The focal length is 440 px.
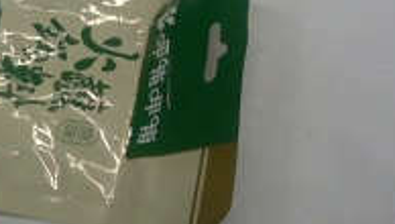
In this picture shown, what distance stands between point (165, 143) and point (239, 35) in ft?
0.15

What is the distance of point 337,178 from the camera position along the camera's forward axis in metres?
0.16

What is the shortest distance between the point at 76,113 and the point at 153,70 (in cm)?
3.5

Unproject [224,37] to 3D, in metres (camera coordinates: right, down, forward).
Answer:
(0.009, -0.026, 0.160)

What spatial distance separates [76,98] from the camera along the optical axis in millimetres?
175

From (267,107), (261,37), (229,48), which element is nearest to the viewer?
(229,48)

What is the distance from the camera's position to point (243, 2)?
0.16 metres

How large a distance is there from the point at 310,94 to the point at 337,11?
4.9 centimetres

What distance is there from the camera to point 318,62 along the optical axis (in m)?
0.19

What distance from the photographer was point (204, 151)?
5.54 inches

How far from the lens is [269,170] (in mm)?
163

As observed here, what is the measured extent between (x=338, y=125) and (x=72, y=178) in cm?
10.2

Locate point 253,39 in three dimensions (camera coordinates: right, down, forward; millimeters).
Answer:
(24, -32, 198)

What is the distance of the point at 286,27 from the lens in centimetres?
20.1

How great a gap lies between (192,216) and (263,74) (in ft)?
0.26

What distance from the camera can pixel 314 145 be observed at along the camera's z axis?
168 mm

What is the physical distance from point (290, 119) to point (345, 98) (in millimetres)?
24

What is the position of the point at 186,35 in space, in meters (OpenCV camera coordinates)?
(-0.005, -0.029, 0.173)

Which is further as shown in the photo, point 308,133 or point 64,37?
point 64,37

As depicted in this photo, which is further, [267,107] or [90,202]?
[267,107]

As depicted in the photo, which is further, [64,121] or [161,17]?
[161,17]

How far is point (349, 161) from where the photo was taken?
0.16 metres

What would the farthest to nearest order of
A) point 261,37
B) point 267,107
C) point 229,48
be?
point 261,37 > point 267,107 > point 229,48
